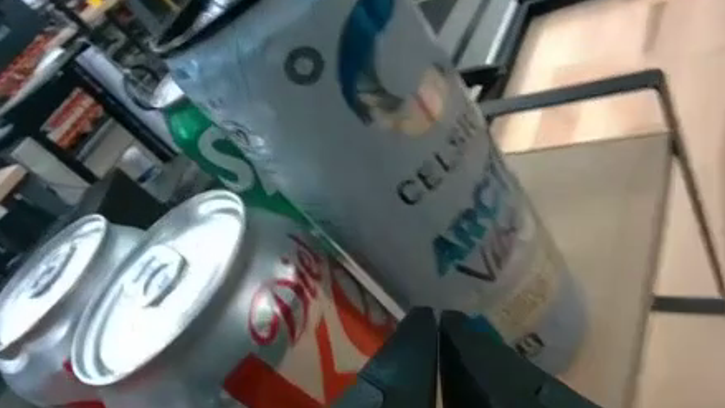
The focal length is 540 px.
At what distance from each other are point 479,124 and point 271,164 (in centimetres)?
5.5

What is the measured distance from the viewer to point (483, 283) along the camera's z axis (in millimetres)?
150

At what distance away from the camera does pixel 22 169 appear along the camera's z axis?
237.0cm

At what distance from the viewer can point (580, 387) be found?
17.5cm

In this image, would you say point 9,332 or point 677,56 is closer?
point 9,332

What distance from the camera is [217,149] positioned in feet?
0.80

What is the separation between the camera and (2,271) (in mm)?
2403

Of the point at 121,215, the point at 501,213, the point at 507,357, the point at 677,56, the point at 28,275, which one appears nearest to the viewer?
the point at 507,357

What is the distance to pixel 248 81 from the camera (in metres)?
0.11

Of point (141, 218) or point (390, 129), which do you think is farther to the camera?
point (141, 218)

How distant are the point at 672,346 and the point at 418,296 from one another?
235 mm

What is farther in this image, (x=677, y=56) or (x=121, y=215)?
(x=121, y=215)

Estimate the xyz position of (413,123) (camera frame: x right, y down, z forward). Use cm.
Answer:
(1.2, -1.8, 12.3)

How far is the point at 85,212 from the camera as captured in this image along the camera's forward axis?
226.1 cm

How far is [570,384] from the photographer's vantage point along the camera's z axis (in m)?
0.18

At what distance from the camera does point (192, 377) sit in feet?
0.37

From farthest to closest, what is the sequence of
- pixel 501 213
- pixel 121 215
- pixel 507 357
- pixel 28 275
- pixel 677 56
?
1. pixel 121 215
2. pixel 677 56
3. pixel 28 275
4. pixel 501 213
5. pixel 507 357

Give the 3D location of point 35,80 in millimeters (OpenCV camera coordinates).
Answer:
(-1686, -635, 2869)

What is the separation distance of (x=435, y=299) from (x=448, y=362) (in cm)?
6.6

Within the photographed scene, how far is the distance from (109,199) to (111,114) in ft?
3.89

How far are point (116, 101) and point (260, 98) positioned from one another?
136.00 inches

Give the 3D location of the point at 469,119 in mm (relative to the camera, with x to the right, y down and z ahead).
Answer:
(27, -21, 137)
